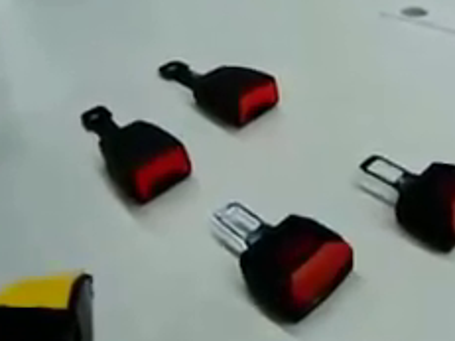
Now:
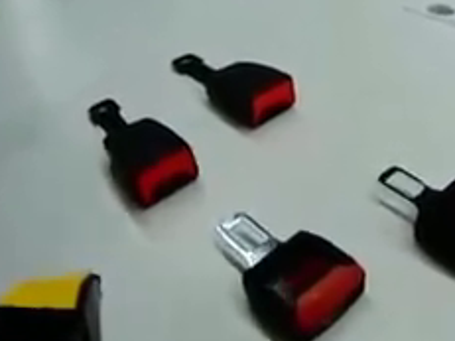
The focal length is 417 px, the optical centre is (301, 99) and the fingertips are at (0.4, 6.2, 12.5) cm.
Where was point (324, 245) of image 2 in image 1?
[313, 226]
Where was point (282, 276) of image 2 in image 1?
[276, 258]
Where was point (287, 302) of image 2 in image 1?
[282, 281]
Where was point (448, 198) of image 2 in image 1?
[425, 181]
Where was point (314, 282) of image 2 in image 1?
[306, 261]
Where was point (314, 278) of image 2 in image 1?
[306, 258]
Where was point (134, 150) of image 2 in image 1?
[129, 151]
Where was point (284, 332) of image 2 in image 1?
[280, 308]
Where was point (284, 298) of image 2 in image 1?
[279, 277]
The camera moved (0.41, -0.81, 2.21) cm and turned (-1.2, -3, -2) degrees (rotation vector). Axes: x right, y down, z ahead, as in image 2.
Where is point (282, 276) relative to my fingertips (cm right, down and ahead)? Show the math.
Match in image 1: (276, 258)
Lens distortion: too large to triangulate
Depth: about 18.6 cm
Right of the camera: about -0.9 cm
Down from the camera: about 8.5 cm
Offset = (right, down, depth) - fingertips = (-0.9, 8.5, 18.6) - (0.4, 6.2, 12.5) = (-1.3, 2.3, 6.1) cm
Would the fingertips close on that exact spot? no
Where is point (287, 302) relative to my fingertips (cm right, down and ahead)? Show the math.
Match in image 1: (282, 281)
Lens distortion: too large to triangulate
Depth: about 17.4 cm
Right of the camera: about -0.6 cm
Down from the camera: about 9.3 cm
Offset = (right, down, depth) - fingertips = (-0.6, 9.3, 17.4) - (0.4, 6.2, 12.5) = (-1.0, 3.1, 4.9) cm
Would the fingertips close on that exact spot? no
